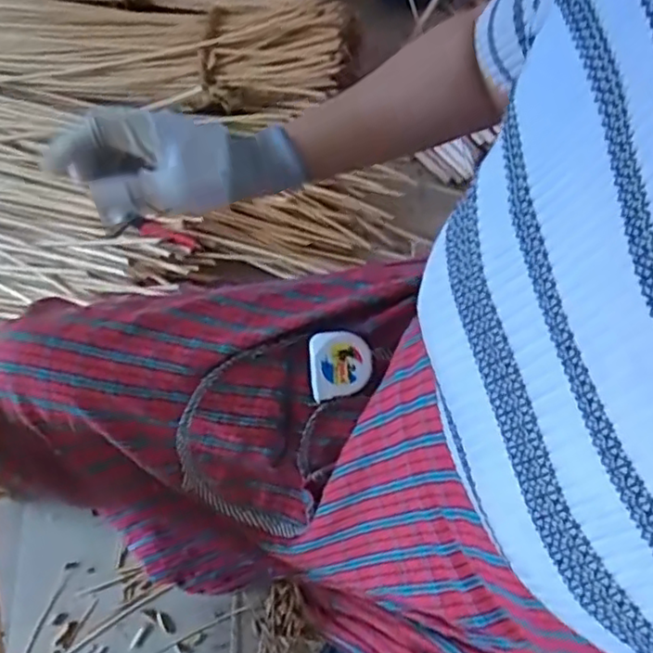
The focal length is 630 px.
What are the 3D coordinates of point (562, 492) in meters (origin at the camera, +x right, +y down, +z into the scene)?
(0.097, 0.069, 0.259)

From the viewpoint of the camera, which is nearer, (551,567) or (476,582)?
(551,567)

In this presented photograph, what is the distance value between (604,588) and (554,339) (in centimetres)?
10.1

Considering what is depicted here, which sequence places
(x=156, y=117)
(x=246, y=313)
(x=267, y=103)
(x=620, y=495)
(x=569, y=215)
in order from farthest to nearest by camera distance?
(x=267, y=103) > (x=246, y=313) > (x=156, y=117) > (x=569, y=215) > (x=620, y=495)

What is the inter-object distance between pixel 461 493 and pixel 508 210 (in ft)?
0.602

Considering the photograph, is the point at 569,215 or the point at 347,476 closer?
the point at 569,215

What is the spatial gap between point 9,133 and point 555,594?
1031 mm

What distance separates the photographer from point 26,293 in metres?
0.946

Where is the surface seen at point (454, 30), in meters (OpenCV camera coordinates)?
(0.099, -0.228, 0.485)

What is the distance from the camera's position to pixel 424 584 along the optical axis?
0.434m

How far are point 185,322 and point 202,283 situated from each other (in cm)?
44.8

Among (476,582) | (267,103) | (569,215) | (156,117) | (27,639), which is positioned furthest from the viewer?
(267,103)

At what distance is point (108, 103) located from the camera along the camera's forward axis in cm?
104.7

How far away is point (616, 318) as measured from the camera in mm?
232

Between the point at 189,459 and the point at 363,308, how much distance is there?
19.4 cm

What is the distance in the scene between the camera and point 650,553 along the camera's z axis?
0.754ft

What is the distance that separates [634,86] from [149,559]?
79.1 cm

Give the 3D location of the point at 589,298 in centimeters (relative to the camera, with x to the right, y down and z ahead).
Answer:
(10.3, -1.1, 24.8)

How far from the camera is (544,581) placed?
10.92 inches

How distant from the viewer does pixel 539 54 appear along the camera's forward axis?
307 millimetres

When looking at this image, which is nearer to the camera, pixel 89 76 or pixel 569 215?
pixel 569 215

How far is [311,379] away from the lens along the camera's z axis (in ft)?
1.682

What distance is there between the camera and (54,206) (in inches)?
38.29
